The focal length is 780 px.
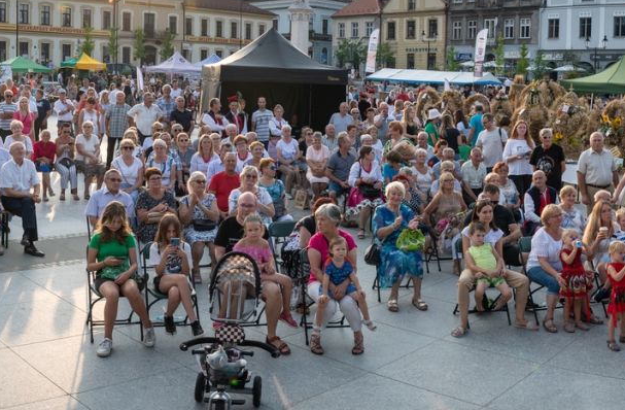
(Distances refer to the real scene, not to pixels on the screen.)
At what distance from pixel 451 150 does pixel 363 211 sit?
1.53 meters

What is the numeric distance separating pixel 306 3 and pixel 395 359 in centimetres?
2457

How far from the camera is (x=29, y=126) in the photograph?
16.3 meters

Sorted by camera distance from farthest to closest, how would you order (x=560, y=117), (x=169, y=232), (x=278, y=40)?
(x=278, y=40), (x=560, y=117), (x=169, y=232)

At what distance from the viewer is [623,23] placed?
60.6 m

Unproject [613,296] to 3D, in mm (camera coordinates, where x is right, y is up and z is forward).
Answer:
(2716, -823, 7082)

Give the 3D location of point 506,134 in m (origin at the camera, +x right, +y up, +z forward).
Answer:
(3.12, 1.14, 12.65)

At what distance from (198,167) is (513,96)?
10.0 metres

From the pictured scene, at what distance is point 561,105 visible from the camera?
15652 mm

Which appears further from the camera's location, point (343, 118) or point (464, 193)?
point (343, 118)

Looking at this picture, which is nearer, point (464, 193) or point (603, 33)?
point (464, 193)

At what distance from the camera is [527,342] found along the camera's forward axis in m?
7.18

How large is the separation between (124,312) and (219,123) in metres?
8.59

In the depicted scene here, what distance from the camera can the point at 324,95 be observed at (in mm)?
19770

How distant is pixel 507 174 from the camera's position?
10157mm

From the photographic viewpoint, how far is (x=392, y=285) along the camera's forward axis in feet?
26.6

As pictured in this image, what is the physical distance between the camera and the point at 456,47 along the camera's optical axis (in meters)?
71.8

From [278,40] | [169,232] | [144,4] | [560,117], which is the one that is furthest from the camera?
[144,4]

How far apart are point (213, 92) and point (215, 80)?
33 cm

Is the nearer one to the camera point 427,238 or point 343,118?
point 427,238

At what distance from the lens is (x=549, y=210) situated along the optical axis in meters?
7.75

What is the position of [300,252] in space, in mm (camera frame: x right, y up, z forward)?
(-117, -452, 7386)

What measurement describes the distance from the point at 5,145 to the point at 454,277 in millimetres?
7703
